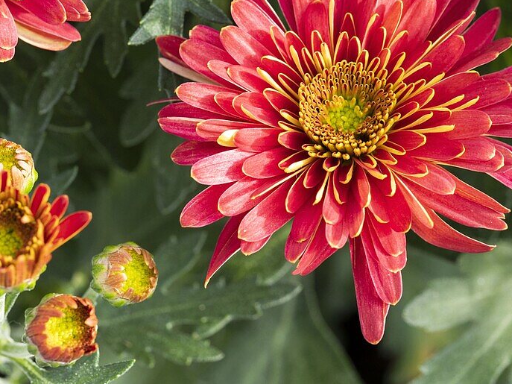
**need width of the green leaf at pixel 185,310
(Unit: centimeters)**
Close to 2.2 cm.

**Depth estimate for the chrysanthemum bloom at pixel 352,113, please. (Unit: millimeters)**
Looks like 187 mm.

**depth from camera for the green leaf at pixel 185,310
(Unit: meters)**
Close to 0.213 m.

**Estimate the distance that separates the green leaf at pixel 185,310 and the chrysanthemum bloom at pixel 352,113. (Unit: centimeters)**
Close to 5.1 cm.

